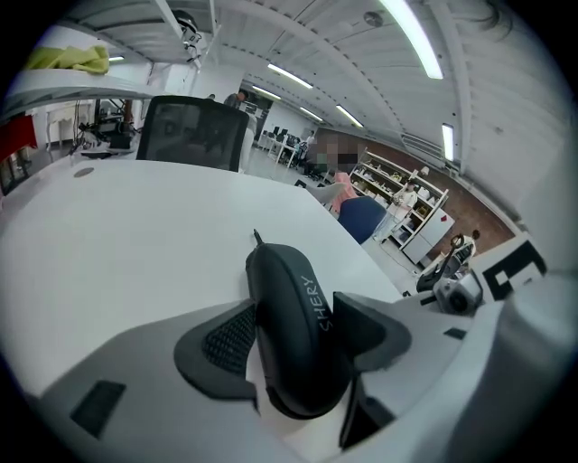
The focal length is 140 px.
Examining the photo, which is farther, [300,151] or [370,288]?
[300,151]

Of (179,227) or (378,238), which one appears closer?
(179,227)

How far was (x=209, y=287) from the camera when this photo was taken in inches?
5.19

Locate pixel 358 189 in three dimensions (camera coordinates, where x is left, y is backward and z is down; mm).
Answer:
(-2287, -4276, -1394)

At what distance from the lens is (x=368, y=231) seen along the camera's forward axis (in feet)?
3.334

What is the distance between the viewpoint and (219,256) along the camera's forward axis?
0.166 metres

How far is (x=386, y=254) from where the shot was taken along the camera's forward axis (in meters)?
2.614

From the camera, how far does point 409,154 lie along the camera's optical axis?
3115 millimetres

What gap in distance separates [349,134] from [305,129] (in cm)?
182.1

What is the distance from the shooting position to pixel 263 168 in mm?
3648

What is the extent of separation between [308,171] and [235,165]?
4.974 meters

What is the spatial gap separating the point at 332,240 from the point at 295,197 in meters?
0.195

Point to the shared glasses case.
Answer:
(297, 335)

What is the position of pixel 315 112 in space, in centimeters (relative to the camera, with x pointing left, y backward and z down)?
(-98.0, -453.1, -482.0)

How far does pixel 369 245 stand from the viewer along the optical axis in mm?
2644

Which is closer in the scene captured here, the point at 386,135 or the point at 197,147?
the point at 197,147

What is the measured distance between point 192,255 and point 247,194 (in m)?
0.207

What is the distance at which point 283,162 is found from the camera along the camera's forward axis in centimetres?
507.1
